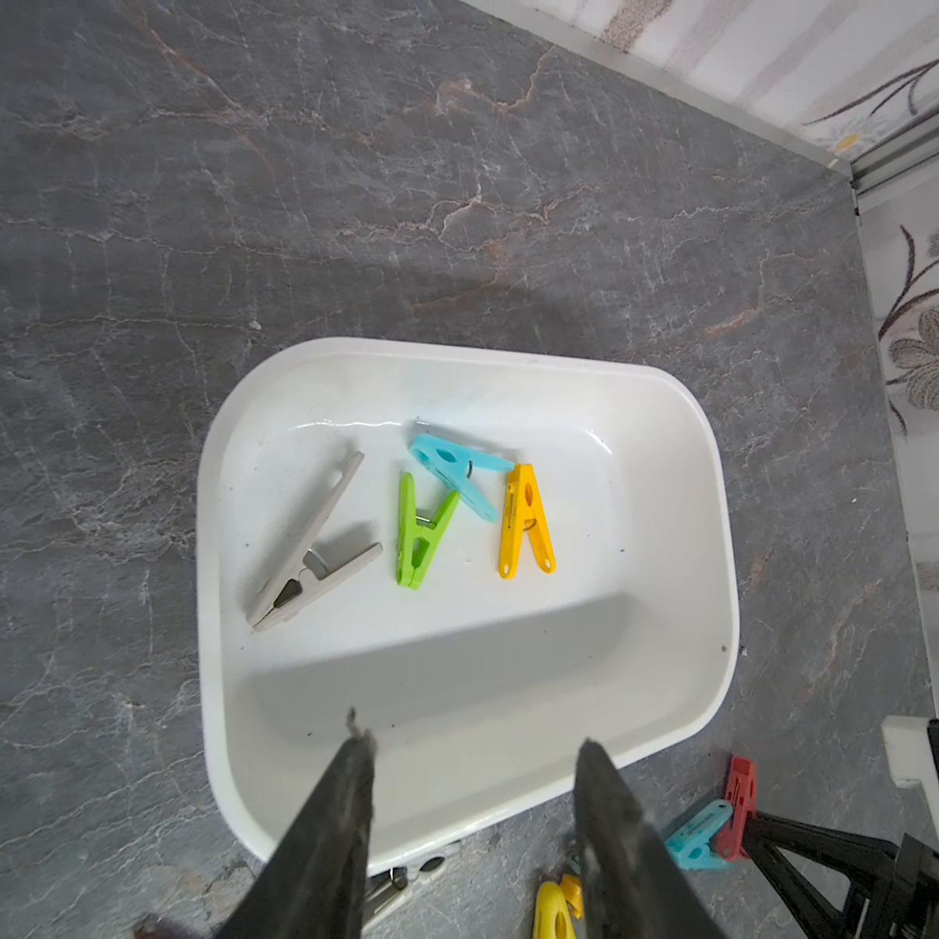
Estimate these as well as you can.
the storage box @ column 705, row 521 distance from fingertips: 0.212 m
